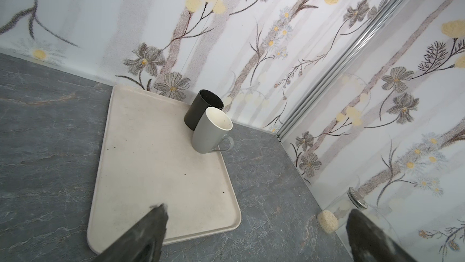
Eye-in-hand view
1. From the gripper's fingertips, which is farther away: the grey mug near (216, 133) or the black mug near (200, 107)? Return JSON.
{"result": "black mug"}
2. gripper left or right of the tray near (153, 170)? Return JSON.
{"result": "right"}
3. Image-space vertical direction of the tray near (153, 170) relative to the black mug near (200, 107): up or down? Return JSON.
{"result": "down"}
